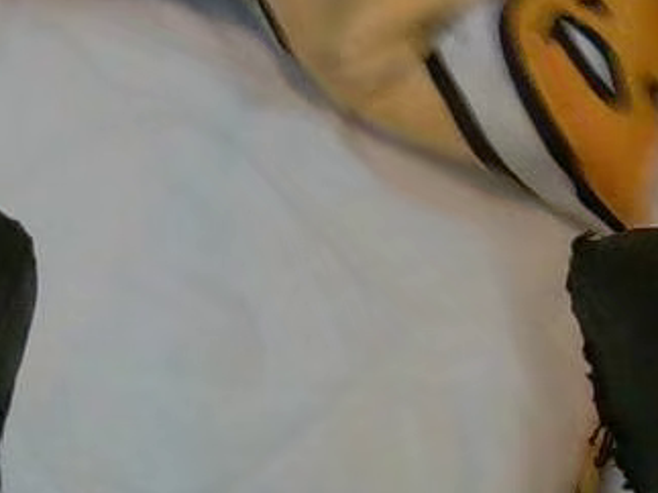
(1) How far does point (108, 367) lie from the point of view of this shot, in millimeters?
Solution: 216 millimeters
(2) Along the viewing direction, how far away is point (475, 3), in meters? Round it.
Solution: 0.25 meters
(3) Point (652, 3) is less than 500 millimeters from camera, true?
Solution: yes
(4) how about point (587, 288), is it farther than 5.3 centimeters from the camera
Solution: yes
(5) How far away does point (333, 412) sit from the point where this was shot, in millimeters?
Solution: 216 millimeters
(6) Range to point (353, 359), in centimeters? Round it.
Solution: 22 centimeters
